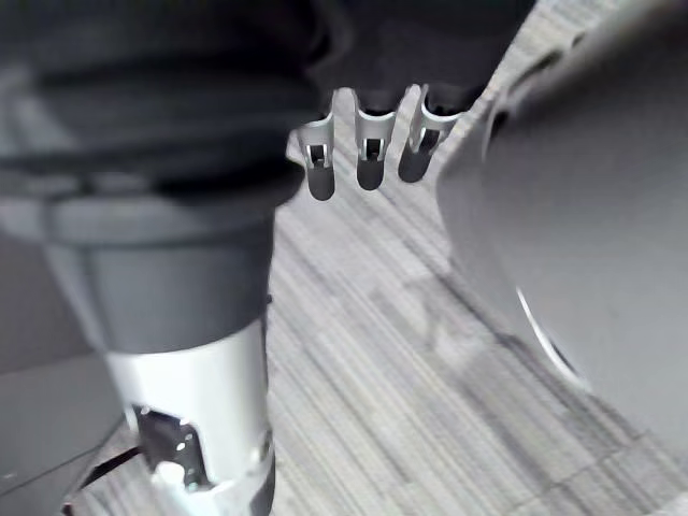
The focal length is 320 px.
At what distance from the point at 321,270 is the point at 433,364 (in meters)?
0.33

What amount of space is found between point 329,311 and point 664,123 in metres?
0.72

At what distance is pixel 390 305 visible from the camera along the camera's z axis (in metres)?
0.72

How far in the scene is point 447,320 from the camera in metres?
0.66

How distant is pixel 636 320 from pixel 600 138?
0.213 ft

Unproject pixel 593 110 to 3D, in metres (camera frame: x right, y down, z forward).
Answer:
(0.091, -0.056, 0.113)

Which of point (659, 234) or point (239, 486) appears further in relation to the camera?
point (659, 234)

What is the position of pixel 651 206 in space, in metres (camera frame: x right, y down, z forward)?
(0.097, -0.019, 0.098)

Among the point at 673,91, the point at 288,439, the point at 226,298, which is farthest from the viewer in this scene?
the point at 288,439

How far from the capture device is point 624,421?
53.3 centimetres

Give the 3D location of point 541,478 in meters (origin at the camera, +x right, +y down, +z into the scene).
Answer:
(0.373, 0.379, 0.581)

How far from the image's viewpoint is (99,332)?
0.205ft

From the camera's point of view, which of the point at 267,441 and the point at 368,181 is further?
the point at 368,181

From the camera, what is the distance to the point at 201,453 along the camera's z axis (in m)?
0.06

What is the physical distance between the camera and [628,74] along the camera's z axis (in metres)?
0.10

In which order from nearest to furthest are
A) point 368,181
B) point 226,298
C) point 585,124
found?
point 226,298 < point 585,124 < point 368,181

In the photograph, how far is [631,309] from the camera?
11.3 cm

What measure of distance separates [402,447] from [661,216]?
72.7 centimetres

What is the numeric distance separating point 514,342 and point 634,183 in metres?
0.58

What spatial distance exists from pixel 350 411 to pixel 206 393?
2.513 ft

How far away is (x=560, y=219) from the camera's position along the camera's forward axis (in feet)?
0.42

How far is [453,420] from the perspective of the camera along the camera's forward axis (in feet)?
2.14

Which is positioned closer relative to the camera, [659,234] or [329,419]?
[659,234]
